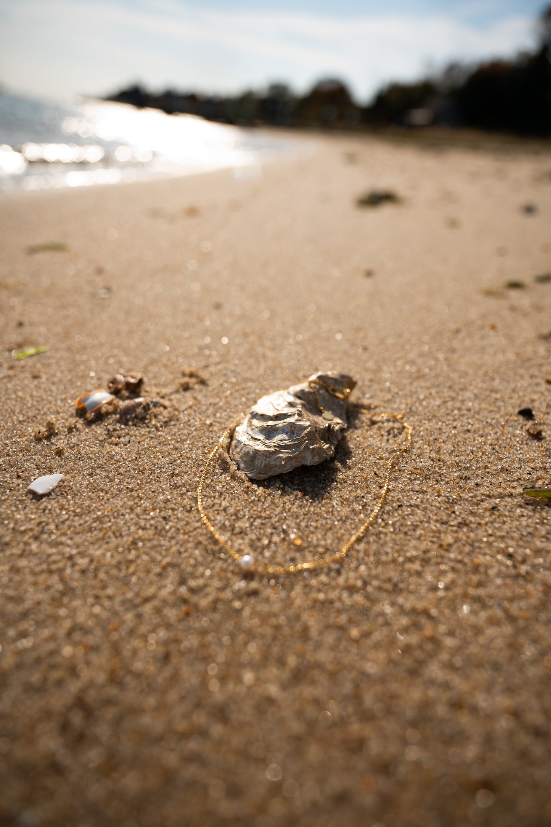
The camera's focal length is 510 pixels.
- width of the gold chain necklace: 5.5 inches
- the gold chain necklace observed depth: 12.9 inches
